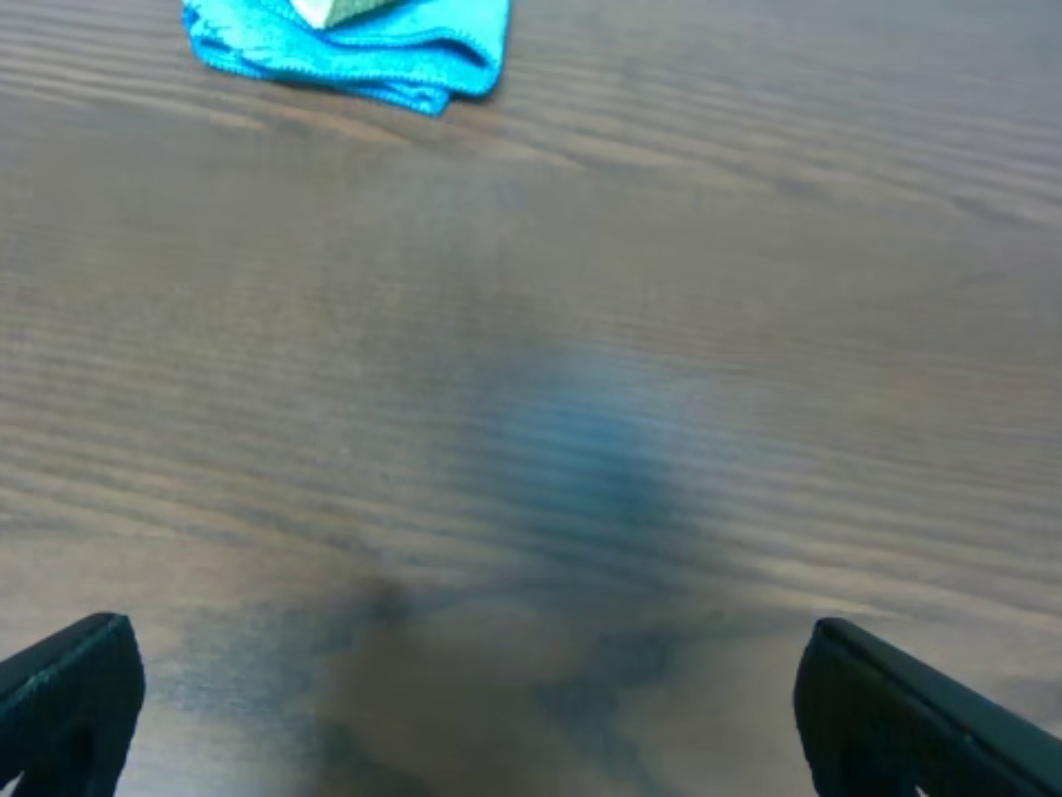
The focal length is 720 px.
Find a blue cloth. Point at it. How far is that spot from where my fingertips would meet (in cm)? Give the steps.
Where the fingertips would meet: at (456, 654), depth ≈ 9.5 cm
Blue cloth: at (410, 54), depth ≈ 31.0 cm
Ahead = object depth - fingertip depth = 31.0 - 9.5 = 21.5 cm
Right of the fingertips ≈ -2.2 cm
Down from the fingertips ≈ -18.4 cm
Straight-line distance = √(ahead² + right² + down²) = √(21.5² + (-2.2)² + (-18.4)²) = 28.4 cm
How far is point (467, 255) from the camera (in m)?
0.279
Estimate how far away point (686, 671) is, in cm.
20.5
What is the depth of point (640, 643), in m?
0.209
